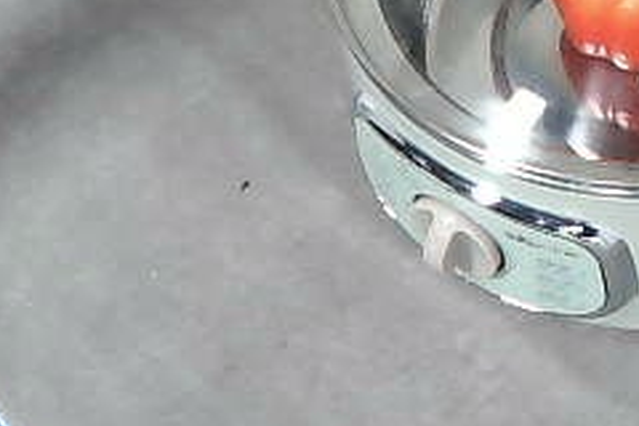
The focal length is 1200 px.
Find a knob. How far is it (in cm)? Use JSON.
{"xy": [461, 246], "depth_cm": 42.6}
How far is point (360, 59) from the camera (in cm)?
40.9
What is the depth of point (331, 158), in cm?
55.4
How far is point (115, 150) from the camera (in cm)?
57.9
